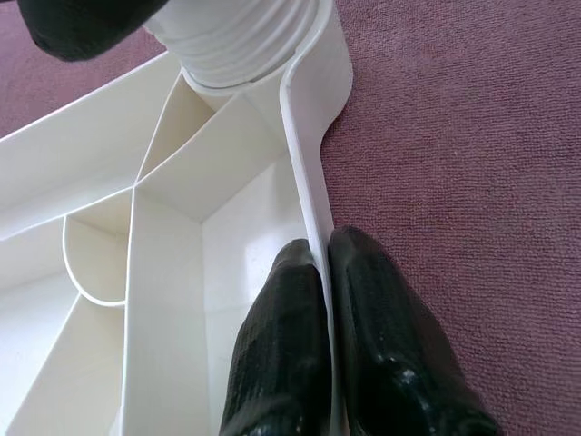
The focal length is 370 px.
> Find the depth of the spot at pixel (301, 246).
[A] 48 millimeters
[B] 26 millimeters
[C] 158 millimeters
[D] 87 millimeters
[D] 87 millimeters
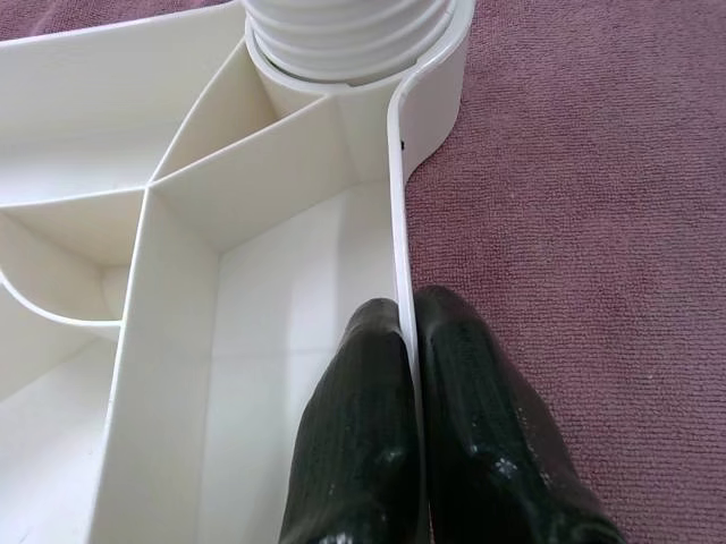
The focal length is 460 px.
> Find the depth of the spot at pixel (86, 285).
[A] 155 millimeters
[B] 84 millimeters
[A] 155 millimeters
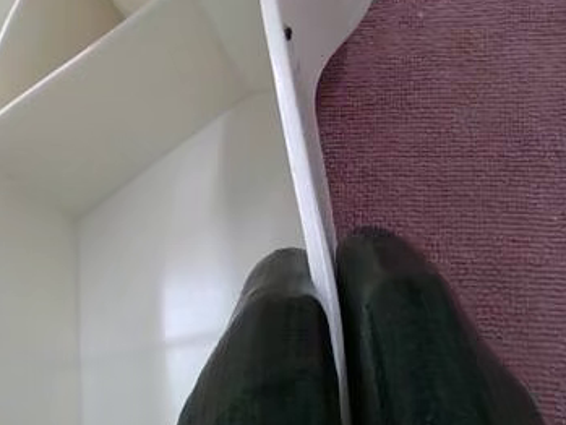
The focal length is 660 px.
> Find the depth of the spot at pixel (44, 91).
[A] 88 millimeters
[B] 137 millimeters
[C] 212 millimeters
[B] 137 millimeters
